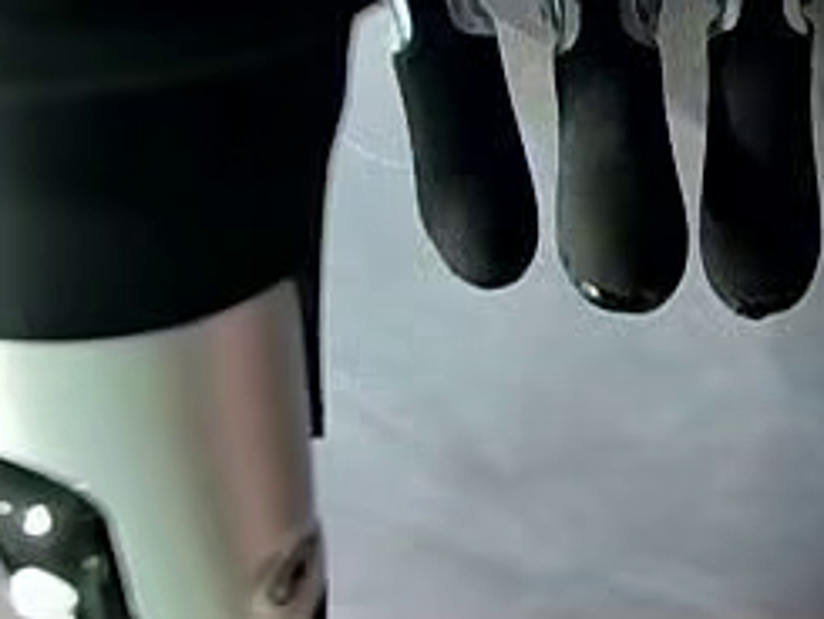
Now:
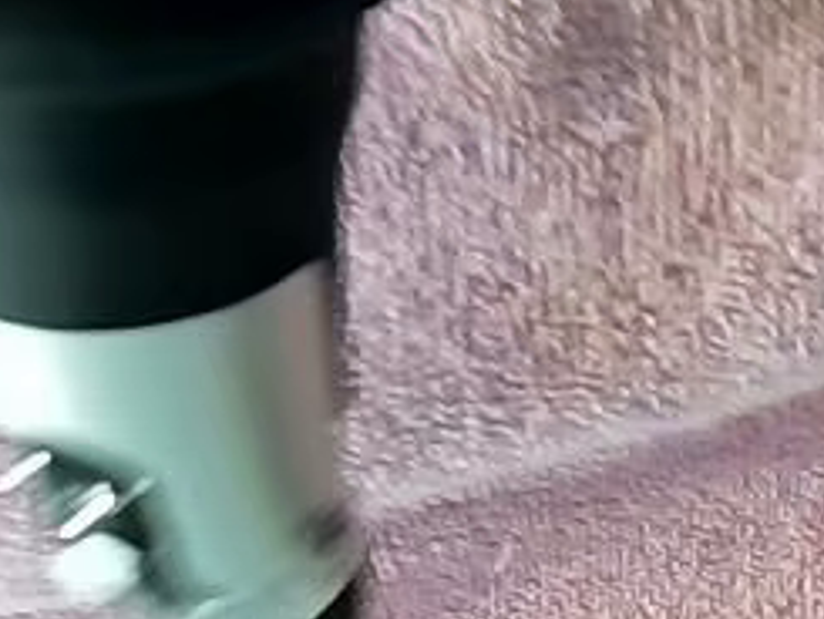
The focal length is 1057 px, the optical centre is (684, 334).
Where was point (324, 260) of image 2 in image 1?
on the gripper
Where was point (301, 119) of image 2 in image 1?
on the gripper
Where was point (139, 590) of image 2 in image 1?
on the gripper
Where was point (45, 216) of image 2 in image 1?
on the gripper
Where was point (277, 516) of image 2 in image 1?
on the gripper
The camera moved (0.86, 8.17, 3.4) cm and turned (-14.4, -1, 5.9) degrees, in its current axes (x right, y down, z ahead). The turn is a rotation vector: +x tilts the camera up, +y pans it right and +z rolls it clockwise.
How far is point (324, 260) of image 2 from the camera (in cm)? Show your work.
Match in image 1: it moves with the camera, so can't triangulate
Depth ≈ 7.0 cm
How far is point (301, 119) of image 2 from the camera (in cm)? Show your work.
Match in image 1: it moves with the camera, so can't triangulate
Depth ≈ 6.0 cm
